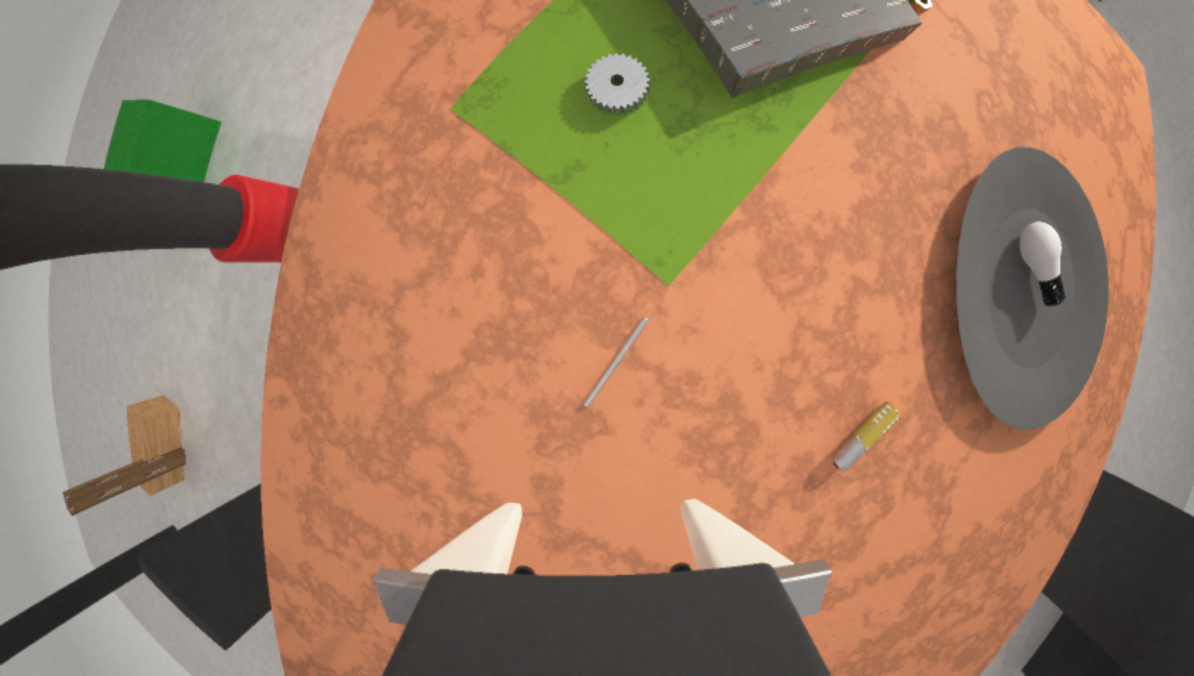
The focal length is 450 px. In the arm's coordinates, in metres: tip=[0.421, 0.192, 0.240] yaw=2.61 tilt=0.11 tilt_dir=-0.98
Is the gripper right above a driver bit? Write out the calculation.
Driver bit: at (616, 361)
Spot straight below the gripper: (623, 382)
Gap right in the picture ≈ -0.005 m
Gap up in the picture ≈ 0.017 m
Picture right, in the arm's axes = (cos(yaw), sin(yaw)) = (cos(2.61), sin(2.61)) = (-0.862, 0.507)
Picture up, in the arm's axes = (-sin(yaw), cos(yaw)) = (-0.507, -0.862)
Move = gap right × picture right + gap up × picture up = -0.005 × (-0.862, 0.507) + 0.017 × (-0.507, -0.862) = (-0.004, -0.017) m
New position = tip + move = (0.421, 0.192) + (-0.004, -0.017) = (0.417, 0.175) m
Distance to move = √((-0.004)² + (-0.017)²) = 0.017 m
Lined up (within 0.02 m)? 0.017 < 0.02, so yes
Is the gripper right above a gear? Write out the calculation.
Gear: at (617, 75)
Spot straight below the gripper: (623, 382)
Gap right in the picture ≈ 0.002 m
Gap up in the picture ≈ 0.228 m
Picture right, in the arm's axes = (cos(yaw), sin(yaw)) = (cos(2.61), sin(2.61)) = (-0.862, 0.507)
Picture up, in the arm's axes = (-sin(yaw), cos(yaw)) = (-0.507, -0.862)
Move = gap right × picture right + gap up × picture up = 0.002 × (-0.862, 0.507) + 0.228 × (-0.507, -0.862) = (-0.117, -0.196) m
New position = tip + move = (0.421, 0.192) + (-0.117, -0.196) = (0.304, -0.004) m
Distance to move = √((-0.117)² + (-0.196)²) = 0.228 m
Lined up (within 0.02 m)? 0.228 ≥ 0.02, so no
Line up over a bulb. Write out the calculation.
Bulb: at (1044, 261)
Spot straight below the gripper: (623, 382)
Gap right in the picture ≈ 0.372 m
Gap up in the picture ≈ 0.100 m
Picture right, in the arm's axes = (cos(yaw), sin(yaw)) = (cos(2.61), sin(2.61)) = (-0.862, 0.507)
Picture up, in the arm's axes = (-sin(yaw), cos(yaw)) = (-0.507, -0.862)
Move = gap right × picture right + gap up × picture up = 0.372 × (-0.862, 0.507) + 0.100 × (-0.507, -0.862) = (-0.371, 0.102) m
New position = tip + move = (0.421, 0.192) + (-0.371, 0.102) = (0.050, 0.294) m
Distance to move = √((-0.371)² + 0.102²) = 0.385 m
Lined up already (within 0.02 m)? 0.385 ≥ 0.02, so no
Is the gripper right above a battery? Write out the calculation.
Battery: at (865, 437)
Spot straight below the gripper: (623, 382)
Gap right in the picture ≈ 0.190 m
Gap up in the picture ≈ -0.045 m
Picture right, in the arm's axes = (cos(yaw), sin(yaw)) = (cos(2.61), sin(2.61)) = (-0.862, 0.507)
Picture up, in the arm's axes = (-sin(yaw), cos(yaw)) = (-0.507, -0.862)
Move = gap right × picture right + gap up × picture up = 0.190 × (-0.862, 0.507) + (-0.045) × (-0.507, -0.862) = (-0.141, 0.135) m
New position = tip + move = (0.421, 0.192) + (-0.141, 0.135) = (0.280, 0.327) m
Distance to move = √((-0.141)² + 0.135²) = 0.195 m
Lined up (within 0.02 m)? 0.195 ≥ 0.02, so no
